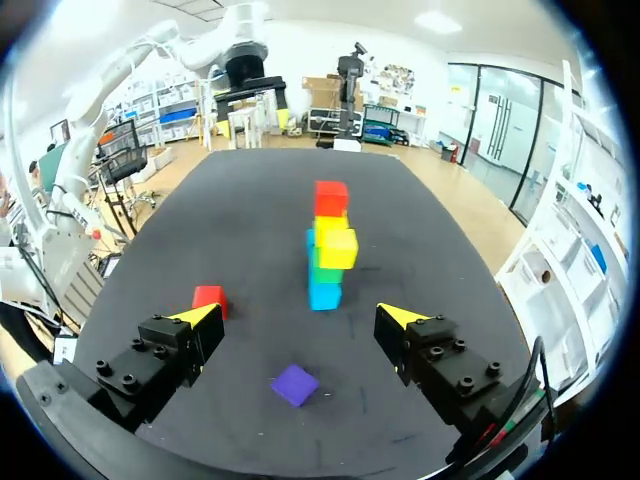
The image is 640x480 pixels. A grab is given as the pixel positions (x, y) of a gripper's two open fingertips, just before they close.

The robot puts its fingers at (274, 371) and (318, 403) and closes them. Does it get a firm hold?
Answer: Yes

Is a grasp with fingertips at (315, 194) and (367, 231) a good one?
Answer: Yes

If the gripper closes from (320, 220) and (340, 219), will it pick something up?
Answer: No

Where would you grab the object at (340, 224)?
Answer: [[301, 220], [358, 220]]

